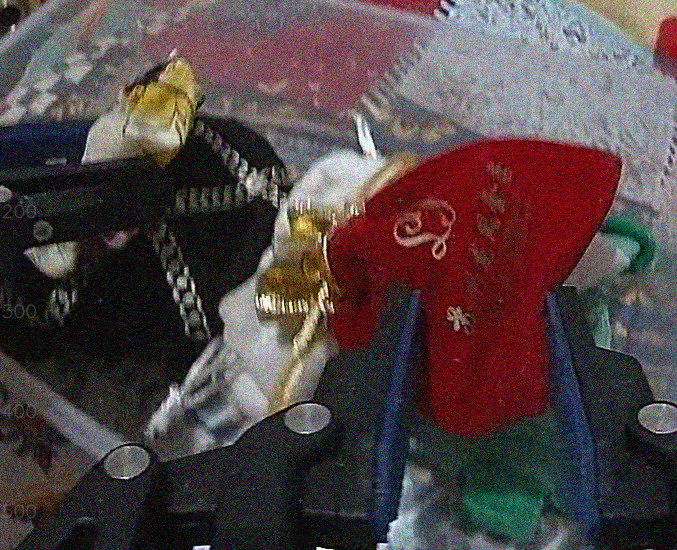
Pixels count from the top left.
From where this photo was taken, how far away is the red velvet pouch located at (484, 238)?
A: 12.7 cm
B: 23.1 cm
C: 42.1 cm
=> A
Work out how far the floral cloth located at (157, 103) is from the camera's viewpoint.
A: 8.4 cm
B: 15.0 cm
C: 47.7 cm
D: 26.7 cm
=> B
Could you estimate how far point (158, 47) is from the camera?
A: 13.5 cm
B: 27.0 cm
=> B
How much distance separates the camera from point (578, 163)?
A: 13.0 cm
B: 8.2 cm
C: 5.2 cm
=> A
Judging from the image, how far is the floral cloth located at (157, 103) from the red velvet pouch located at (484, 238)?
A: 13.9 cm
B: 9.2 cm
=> B
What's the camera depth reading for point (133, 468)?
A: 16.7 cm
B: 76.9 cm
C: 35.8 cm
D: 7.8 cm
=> D
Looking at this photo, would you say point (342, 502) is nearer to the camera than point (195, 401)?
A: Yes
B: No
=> A
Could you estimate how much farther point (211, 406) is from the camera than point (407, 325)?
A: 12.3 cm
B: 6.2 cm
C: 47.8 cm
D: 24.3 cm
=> B
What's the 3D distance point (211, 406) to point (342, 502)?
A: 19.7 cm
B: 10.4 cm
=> B
